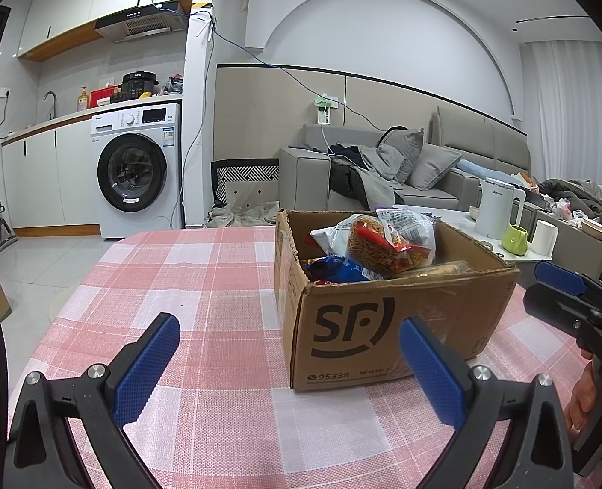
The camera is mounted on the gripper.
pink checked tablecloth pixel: column 211, row 279
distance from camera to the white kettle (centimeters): 89
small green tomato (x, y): Small green tomato not visible
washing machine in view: 1
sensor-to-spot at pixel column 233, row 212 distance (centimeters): 208
